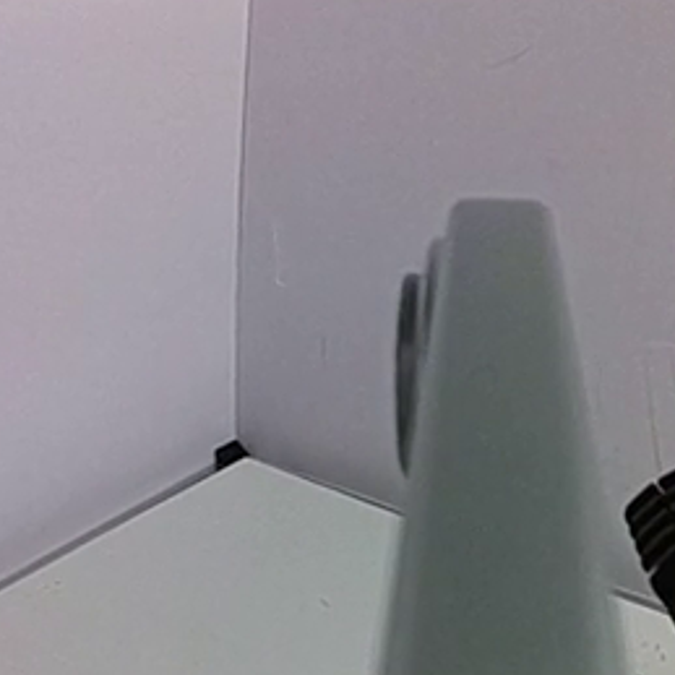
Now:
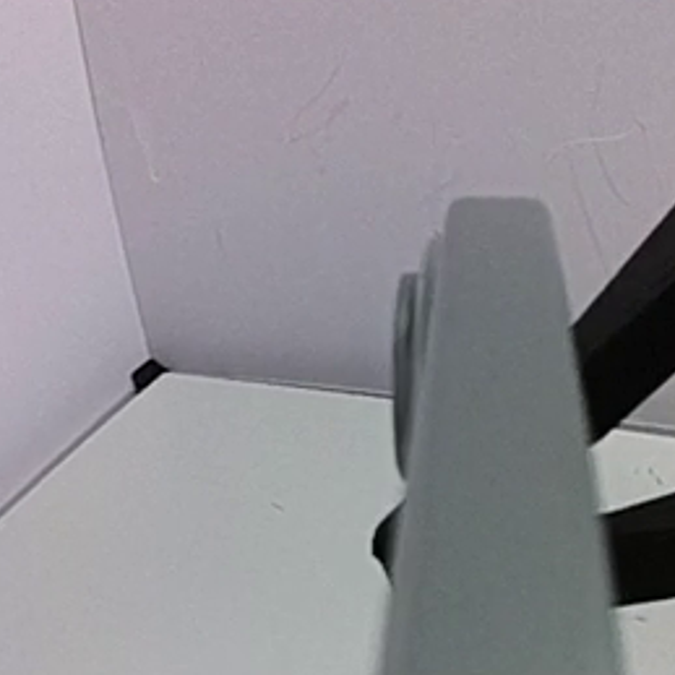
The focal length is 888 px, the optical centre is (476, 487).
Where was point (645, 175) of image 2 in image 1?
out of view
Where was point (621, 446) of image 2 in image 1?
[632, 619]
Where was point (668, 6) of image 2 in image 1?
out of view
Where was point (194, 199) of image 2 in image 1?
[308, 311]
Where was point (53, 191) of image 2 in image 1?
[186, 272]
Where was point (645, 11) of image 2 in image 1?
out of view
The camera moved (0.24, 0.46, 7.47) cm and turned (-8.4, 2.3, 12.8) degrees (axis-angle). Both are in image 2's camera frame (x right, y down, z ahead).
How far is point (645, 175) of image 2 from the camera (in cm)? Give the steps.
Match in image 1: out of view, so can't triangulate
Depth by eye ≈ 52.9 cm
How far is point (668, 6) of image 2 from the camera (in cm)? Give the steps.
Match in image 1: out of view, so can't triangulate
Depth by eye ≈ 46.1 cm
